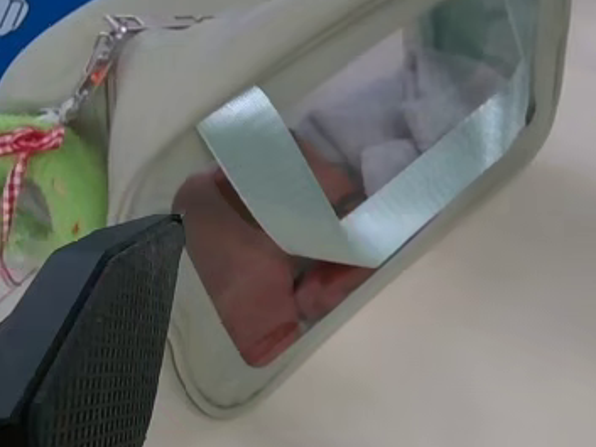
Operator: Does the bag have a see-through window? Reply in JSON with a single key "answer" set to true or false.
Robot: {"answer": true}
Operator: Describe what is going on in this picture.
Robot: A pale cream bag lies on a light surface, with reddish-brown and greyish items visible through its clear window and a pale green ribbon-like band in a V shape across it. A fuzzy green charm with a red and white checked bow hangs from a metal clasp at the left. A dark textured gripper finger reaches in from the lower left, and a bit of something blue shows in the top left corner.
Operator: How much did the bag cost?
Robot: The photo doesn't show what the bag cost, so I can't tell.
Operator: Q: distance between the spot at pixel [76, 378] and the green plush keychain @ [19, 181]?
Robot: Around 0.144 m.
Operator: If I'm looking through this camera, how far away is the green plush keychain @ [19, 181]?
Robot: Around 0.197 m.
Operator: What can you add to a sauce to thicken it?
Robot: Cornstarch mixed with cold water.
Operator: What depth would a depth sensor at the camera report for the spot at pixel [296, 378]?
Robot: Around 0.280 m.
